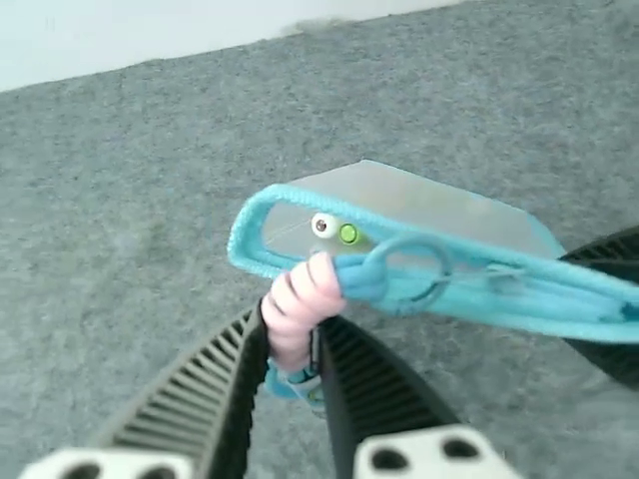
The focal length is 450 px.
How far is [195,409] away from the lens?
86 millimetres

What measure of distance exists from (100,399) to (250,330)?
0.169 metres

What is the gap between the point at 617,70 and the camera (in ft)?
0.963

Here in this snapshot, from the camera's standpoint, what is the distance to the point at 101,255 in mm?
266

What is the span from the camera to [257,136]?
1.025 ft

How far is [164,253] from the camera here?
10.51 inches

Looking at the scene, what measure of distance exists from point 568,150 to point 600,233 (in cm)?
5.4

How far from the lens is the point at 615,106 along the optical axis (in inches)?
11.21

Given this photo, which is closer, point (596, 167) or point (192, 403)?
point (192, 403)

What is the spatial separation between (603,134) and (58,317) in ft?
1.110

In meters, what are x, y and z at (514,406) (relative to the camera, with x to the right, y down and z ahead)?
(0.102, 0.085, 0.230)

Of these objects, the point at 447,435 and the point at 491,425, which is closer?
the point at 447,435

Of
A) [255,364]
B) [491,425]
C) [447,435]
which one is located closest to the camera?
[447,435]

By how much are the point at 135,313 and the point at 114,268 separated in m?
0.031

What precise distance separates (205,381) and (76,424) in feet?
0.601

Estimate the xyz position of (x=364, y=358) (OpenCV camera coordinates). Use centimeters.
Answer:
(1.2, 2.8, 10.4)

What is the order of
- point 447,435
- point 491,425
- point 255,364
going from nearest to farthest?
point 447,435, point 255,364, point 491,425

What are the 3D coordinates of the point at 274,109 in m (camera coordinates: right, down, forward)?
(-0.026, -0.091, 0.324)

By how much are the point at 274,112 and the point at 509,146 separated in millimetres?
158

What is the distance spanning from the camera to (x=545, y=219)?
0.867 feet

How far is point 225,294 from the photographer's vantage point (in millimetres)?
257

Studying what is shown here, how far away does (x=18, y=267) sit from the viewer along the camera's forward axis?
269 mm

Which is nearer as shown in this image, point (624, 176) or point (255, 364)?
point (255, 364)
